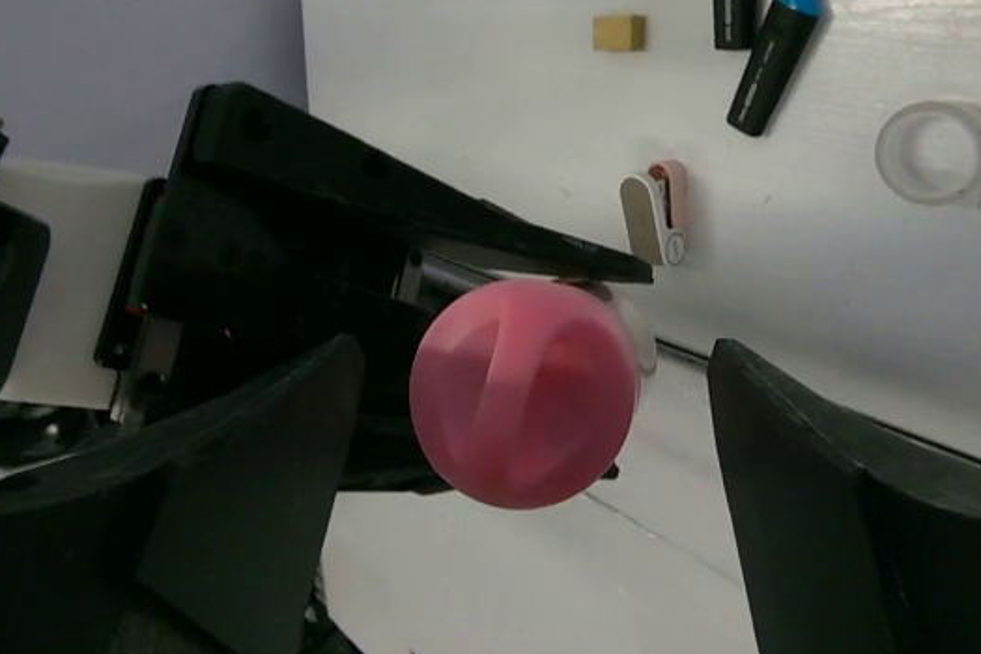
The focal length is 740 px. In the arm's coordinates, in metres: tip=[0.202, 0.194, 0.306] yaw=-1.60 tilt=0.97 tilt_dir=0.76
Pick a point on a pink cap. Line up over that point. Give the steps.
Pink cap: at (522, 397)
Spot straight below the gripper: (531, 352)
Gap right in the picture ≈ 0.014 m
Gap up in the picture ≈ -0.001 m
Picture right, in the arm's axes = (cos(yaw), sin(yaw)) = (cos(-1.60), sin(-1.60)) = (-0.029, -1.000)
Picture up, in the arm's axes = (-sin(yaw), cos(yaw)) = (1.000, -0.029)
Move = gap right * picture right + gap up * picture up = 0.014 * (-0.029, -1.000) + (-0.001) * (1.000, -0.029) = (-0.001, -0.014) m
New position = tip + move = (0.202, 0.194) + (-0.001, -0.014) = (0.201, 0.180) m
Distance to move = sqrt((-0.001)^2 + (-0.014)^2) = 0.014 m
Lined up to begin with (within 0.02 m)? 0.014 < 0.02, so yes
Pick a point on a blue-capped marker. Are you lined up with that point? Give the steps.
Blue-capped marker: at (772, 47)
Spot straight below the gripper: (531, 352)
Gap right in the picture ≈ -0.112 m, ignoring height (the point only appears right of the landing spot because of the viewpoint)
Gap up in the picture ≈ 0.068 m
Picture right, in the arm's axes = (cos(yaw), sin(yaw)) = (cos(-1.60), sin(-1.60)) = (-0.029, -1.000)
Picture up, in the arm's axes = (-sin(yaw), cos(yaw)) = (1.000, -0.029)
Move = gap right * picture right + gap up * picture up = -0.112 * (-0.029, -1.000) + 0.068 * (1.000, -0.029) = (0.071, 0.110) m
New position = tip + move = (0.202, 0.194) + (0.071, 0.110) = (0.273, 0.304) m
Distance to move = sqrt(0.071^2 + 0.110^2) = 0.131 m
Lined up (within 0.02 m)? 0.131 >= 0.02, so no
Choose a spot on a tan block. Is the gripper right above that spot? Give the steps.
Tan block: at (619, 34)
Spot straight below the gripper: (531, 352)
Gap right in the picture ≈ -0.222 m, ignoring height (the point only appears right of the landing spot because of the viewpoint)
Gap up in the picture ≈ 0.078 m
Picture right, in the arm's axes = (cos(yaw), sin(yaw)) = (cos(-1.60), sin(-1.60)) = (-0.029, -1.000)
Picture up, in the arm's axes = (-sin(yaw), cos(yaw)) = (1.000, -0.029)
Move = gap right * picture right + gap up * picture up = -0.222 * (-0.029, -1.000) + 0.078 * (1.000, -0.029) = (0.084, 0.220) m
New position = tip + move = (0.202, 0.194) + (0.084, 0.220) = (0.286, 0.414) m
Distance to move = sqrt(0.084^2 + 0.220^2) = 0.235 m
Lined up (within 0.02 m)? 0.235 >= 0.02, so no
